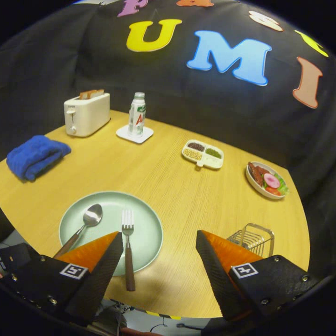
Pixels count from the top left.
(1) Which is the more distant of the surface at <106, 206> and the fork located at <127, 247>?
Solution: The surface at <106, 206> is farther.
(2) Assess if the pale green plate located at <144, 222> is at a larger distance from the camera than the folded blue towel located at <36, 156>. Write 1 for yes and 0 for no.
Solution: 0
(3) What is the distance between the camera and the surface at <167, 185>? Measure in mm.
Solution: Approximately 392 mm.
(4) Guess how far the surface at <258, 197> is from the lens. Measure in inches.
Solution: Depth: 15.9 in.
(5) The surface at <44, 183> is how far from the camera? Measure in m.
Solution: About 0.318 m from the camera.
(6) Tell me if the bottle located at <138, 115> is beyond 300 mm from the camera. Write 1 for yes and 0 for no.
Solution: 1
